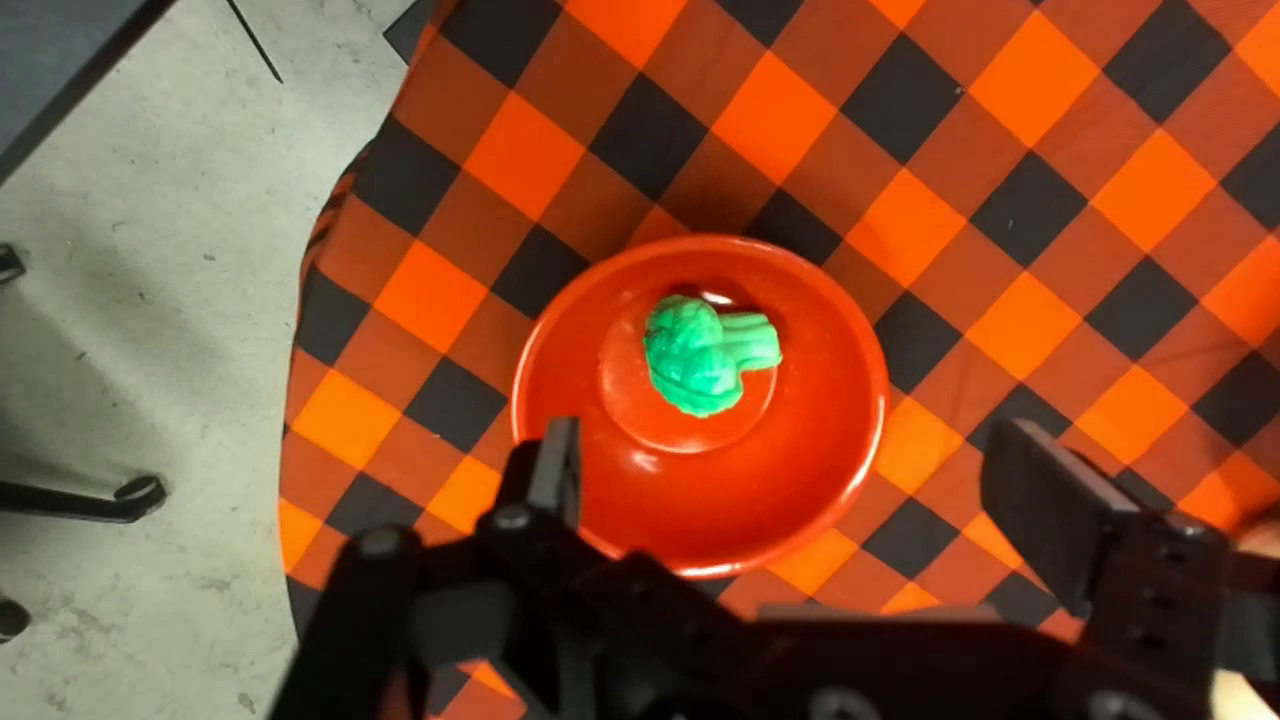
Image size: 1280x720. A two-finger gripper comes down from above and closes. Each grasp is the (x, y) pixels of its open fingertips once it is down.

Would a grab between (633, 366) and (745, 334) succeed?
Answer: Yes

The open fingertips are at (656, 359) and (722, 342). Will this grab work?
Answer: No

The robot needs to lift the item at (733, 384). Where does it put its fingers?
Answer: [[627, 370], [747, 326]]

